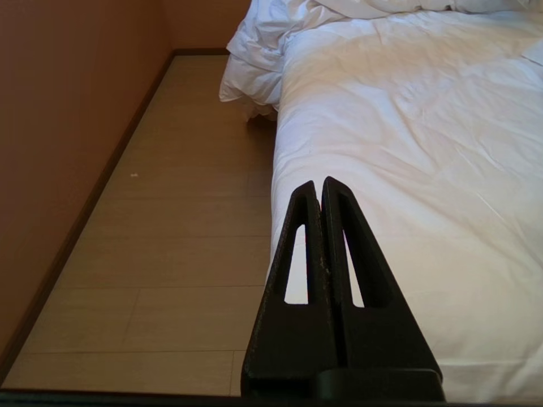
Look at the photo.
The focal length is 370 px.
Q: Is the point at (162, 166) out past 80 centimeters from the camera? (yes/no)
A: yes
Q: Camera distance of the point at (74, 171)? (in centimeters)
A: about 133.1 centimeters
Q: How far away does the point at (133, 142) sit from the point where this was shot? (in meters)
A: about 1.736 meters
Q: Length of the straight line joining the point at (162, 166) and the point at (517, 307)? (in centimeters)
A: about 143.9 centimeters
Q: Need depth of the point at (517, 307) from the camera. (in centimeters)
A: about 39.4 centimeters
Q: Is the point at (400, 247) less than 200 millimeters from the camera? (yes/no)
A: no
